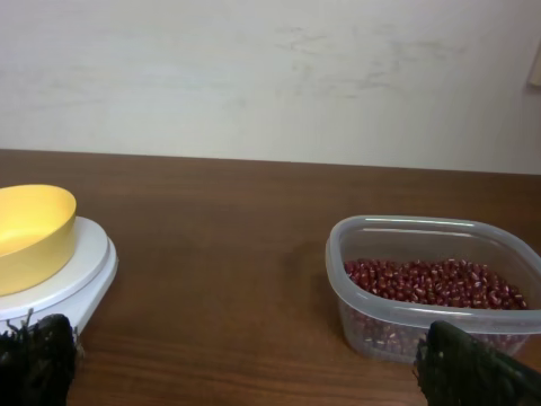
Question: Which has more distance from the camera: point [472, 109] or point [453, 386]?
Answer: point [472, 109]

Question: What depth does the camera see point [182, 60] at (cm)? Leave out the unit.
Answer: 56.0

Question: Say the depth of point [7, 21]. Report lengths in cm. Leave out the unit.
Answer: 54.6

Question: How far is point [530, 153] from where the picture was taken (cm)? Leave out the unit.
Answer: 59.9

